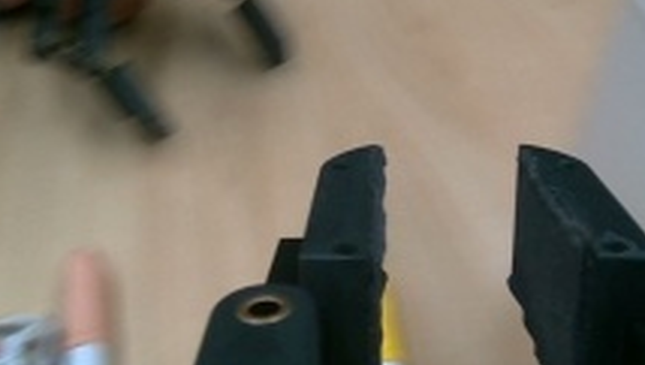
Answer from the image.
<question>Hey, which is nearer the camera, the point at (70, 155) or the point at (634, 285)?</question>
<answer>the point at (634, 285)</answer>
<question>What's the distance from my viewpoint to the point at (209, 227) (mm)? Roughly is fine.</question>
<answer>approx. 301 millimetres</answer>
<question>What distance separates the point at (513, 40) from the camera (mm)? Roughly is fine.</question>
<answer>approx. 391 millimetres</answer>
